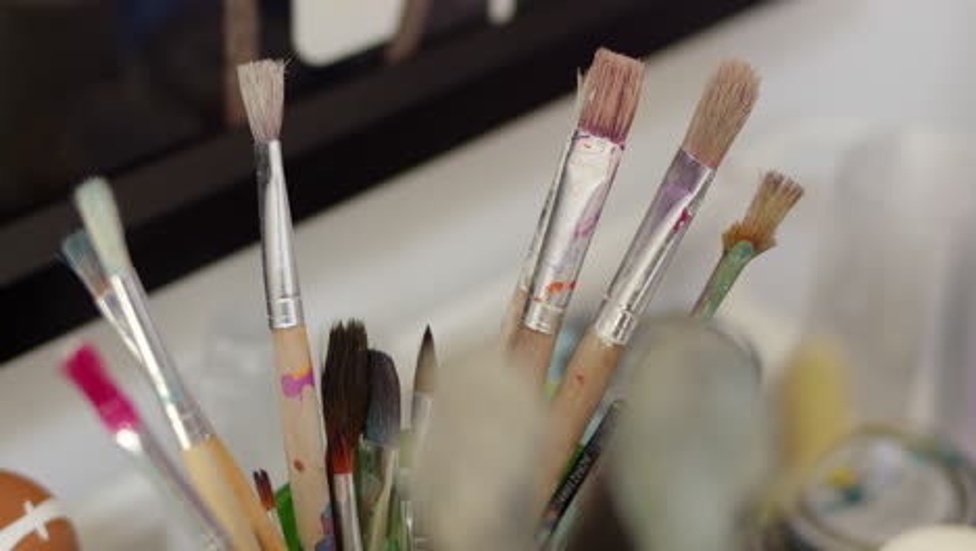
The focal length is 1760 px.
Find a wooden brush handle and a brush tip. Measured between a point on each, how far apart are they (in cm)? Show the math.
Wooden brush handle: pixel (574, 410), depth ~ 35.7 cm
Brush tip: pixel (722, 111), depth ~ 34.1 cm
Gap across the image ~ 6.5 cm
Depth gap = 35.7 - 34.1 = 1.6 cm
Straight-line distance = sqrt(gap across the image**2 + depth gap**2) = sqrt(6.5**2 + 1.6**2) = 6.7 cm
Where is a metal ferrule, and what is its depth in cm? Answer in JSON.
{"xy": [570, 228], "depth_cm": 35.4}
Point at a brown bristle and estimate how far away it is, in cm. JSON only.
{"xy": [345, 382], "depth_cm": 34.1}
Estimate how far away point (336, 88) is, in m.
0.46
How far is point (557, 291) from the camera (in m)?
0.35
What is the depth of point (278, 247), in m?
0.35
